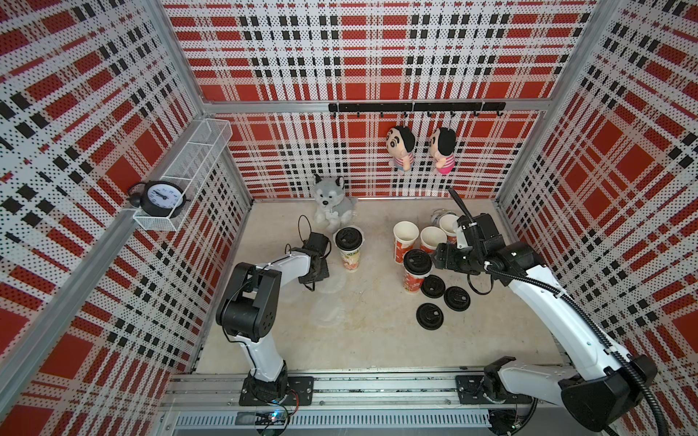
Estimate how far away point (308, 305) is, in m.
0.91
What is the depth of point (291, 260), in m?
0.64
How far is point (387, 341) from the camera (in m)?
0.85
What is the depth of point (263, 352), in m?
0.56
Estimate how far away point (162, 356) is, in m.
0.74
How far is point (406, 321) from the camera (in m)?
0.88
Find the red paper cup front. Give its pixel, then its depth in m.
(412, 282), 0.868 m
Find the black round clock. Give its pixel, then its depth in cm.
(160, 199), 65.3 cm
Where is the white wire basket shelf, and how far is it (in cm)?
(168, 204), 65.4 cm
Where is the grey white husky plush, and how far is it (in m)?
(334, 207), 1.044 m
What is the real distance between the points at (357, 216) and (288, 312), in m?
0.49
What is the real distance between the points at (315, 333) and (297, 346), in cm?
6.4
